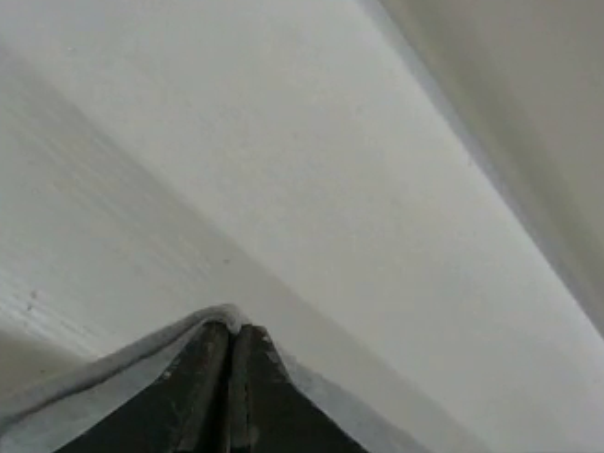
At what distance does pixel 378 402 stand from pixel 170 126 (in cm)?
19.3

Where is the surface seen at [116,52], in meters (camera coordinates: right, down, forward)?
(-0.075, -0.070, 0.289)

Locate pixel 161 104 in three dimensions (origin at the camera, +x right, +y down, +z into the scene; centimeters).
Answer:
(-6.0, -5.1, 30.3)

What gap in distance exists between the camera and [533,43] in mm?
408

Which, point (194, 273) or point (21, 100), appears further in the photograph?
point (194, 273)

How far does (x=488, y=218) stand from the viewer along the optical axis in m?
0.489

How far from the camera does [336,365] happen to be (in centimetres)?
37.2

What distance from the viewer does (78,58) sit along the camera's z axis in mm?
276

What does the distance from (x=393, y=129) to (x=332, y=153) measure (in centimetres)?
5.6

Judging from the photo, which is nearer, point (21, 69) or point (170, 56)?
point (21, 69)

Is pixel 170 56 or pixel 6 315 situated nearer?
pixel 6 315

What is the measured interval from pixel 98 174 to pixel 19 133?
3.5 cm

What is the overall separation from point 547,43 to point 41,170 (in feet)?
0.923

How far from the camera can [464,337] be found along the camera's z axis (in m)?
0.461

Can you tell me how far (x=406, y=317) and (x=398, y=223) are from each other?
0.178 ft

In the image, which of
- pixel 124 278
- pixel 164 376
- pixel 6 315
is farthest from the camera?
pixel 124 278

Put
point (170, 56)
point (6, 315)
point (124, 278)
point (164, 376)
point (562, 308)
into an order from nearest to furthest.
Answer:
point (164, 376) < point (6, 315) < point (124, 278) < point (170, 56) < point (562, 308)

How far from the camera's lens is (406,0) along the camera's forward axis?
1.359 feet

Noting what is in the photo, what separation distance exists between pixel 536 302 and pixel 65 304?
373mm

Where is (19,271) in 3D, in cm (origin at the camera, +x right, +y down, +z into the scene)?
(-10.3, 1.6, 25.3)

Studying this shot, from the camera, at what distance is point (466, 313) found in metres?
0.464

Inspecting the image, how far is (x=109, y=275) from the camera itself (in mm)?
280

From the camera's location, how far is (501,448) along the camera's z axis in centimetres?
48.7
